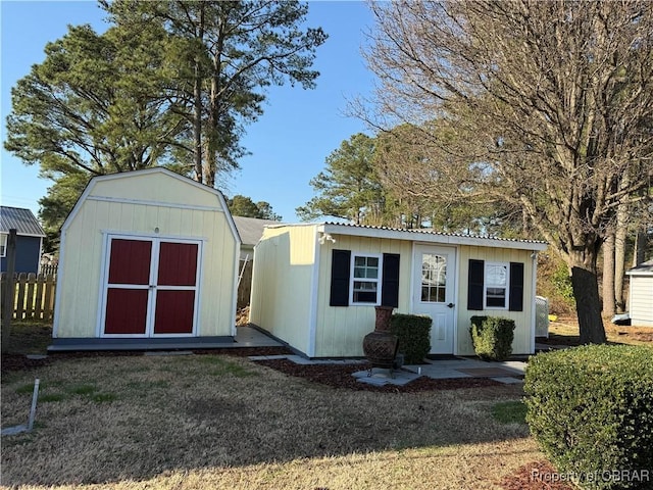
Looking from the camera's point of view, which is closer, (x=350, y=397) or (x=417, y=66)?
(x=350, y=397)

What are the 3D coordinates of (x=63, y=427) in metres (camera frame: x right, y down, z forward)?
(-2.36, 1.64, 4.09)

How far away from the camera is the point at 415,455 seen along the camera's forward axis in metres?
3.81

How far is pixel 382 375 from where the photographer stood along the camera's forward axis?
689cm

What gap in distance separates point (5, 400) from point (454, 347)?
7420 millimetres

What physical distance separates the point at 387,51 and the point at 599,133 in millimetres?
3976

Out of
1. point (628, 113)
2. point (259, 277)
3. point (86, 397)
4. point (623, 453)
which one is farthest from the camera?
point (259, 277)

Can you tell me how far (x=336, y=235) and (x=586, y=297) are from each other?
4979mm

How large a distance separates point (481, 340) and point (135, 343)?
21.3 ft

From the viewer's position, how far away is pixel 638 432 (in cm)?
295

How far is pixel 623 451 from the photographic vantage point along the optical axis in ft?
9.65

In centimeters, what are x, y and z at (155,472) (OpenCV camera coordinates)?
(-123, 164, 329)

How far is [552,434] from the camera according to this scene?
333cm

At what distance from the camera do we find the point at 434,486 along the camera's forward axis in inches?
129

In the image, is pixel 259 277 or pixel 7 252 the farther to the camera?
pixel 259 277

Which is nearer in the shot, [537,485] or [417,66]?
[537,485]

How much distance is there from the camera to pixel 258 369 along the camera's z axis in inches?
277

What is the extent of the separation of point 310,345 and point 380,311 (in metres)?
1.70

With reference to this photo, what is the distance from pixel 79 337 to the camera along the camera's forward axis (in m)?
8.01

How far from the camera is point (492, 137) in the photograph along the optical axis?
8047 mm

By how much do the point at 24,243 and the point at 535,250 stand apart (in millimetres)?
21813

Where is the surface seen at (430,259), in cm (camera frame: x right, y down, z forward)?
(206, 29, 909)

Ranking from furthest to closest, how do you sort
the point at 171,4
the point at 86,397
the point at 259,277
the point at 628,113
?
the point at 171,4
the point at 259,277
the point at 628,113
the point at 86,397
